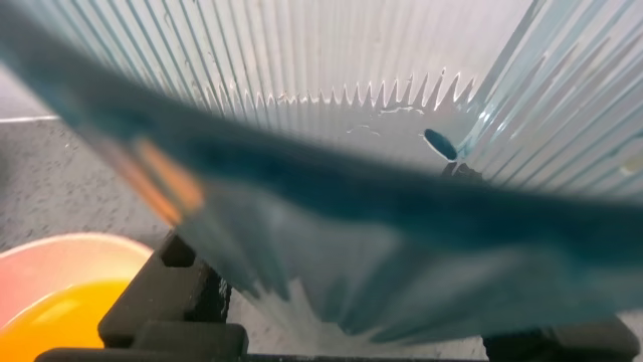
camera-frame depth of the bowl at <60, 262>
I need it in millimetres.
183 millimetres.
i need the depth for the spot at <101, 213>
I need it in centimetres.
27.2 centimetres.
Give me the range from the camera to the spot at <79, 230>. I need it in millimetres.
262 millimetres.
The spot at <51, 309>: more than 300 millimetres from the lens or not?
No.
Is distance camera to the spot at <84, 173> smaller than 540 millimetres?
Yes.
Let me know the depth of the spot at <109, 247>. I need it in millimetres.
180 millimetres.
